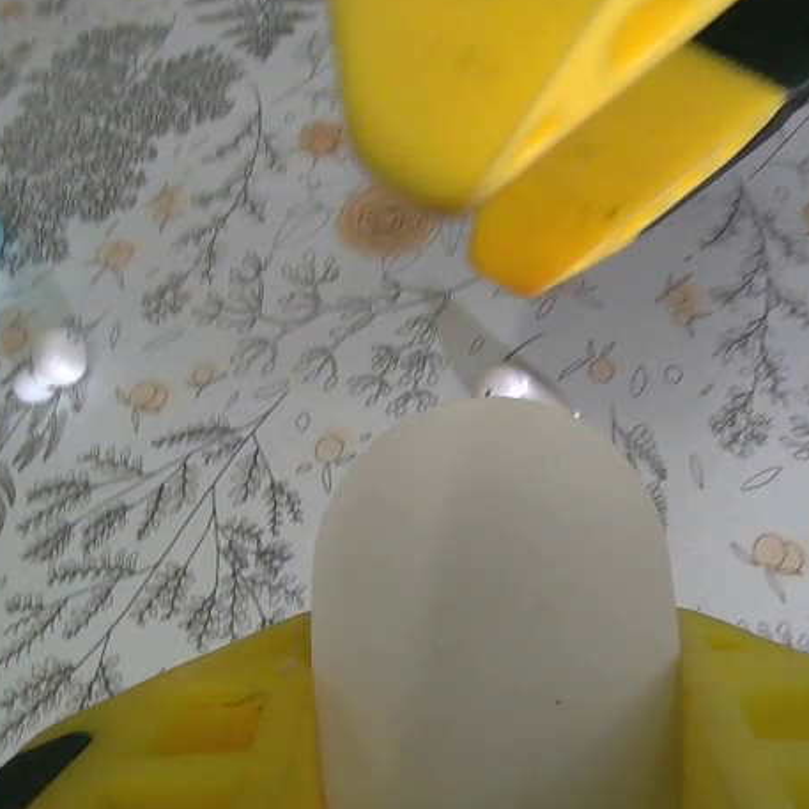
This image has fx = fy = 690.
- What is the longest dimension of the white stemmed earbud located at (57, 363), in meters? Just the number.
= 0.026
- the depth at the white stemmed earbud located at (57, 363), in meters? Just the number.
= 0.225
